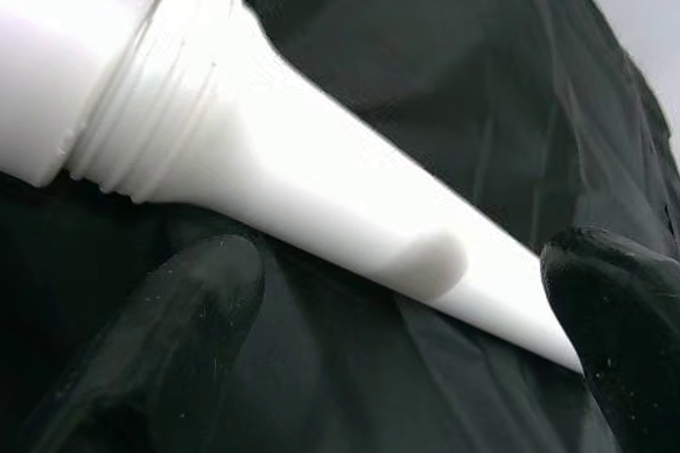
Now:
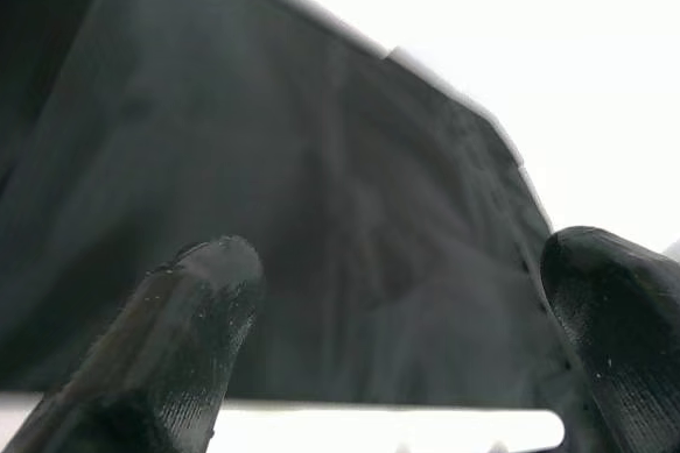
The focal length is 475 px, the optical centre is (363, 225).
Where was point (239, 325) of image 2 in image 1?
on the gripper
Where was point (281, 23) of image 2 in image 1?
out of view
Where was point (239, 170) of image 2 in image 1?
[511, 22]
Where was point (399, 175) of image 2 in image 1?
[607, 99]
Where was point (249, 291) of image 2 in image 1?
on the gripper
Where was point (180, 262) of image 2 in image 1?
on the gripper
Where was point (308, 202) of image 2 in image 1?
[554, 81]
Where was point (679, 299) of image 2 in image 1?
on the gripper
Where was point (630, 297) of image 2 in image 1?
on the gripper
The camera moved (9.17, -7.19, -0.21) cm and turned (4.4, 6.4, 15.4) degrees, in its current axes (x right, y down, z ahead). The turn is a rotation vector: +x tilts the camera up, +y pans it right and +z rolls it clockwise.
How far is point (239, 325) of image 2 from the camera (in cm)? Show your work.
Same point in image 1: it moves with the camera, so can't triangulate
Estimated depth ~ 8.8 cm
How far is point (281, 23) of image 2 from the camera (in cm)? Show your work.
Same point in image 1: out of view, so can't triangulate
Estimated depth ~ 41.8 cm
